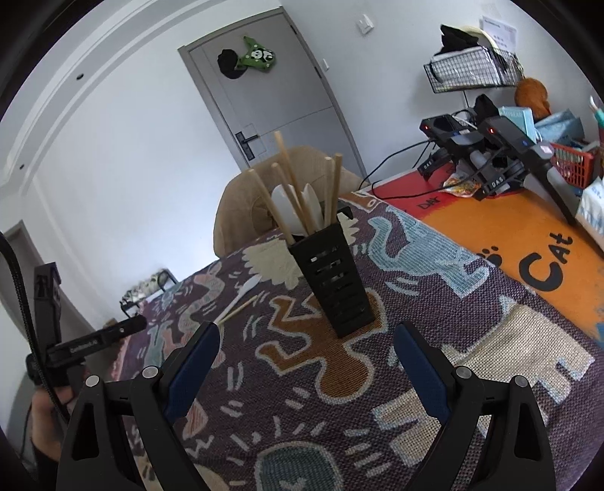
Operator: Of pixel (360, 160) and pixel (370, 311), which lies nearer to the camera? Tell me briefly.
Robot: Pixel (370, 311), I think.
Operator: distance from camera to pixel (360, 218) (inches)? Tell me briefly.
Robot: 17.2 in from the camera.
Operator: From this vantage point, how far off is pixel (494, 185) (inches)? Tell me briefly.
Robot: About 9.7 in.
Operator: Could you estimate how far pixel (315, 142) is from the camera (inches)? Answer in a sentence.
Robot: It's 62.7 in away.
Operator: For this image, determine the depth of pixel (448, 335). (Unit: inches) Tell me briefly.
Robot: Around 6.9 in.
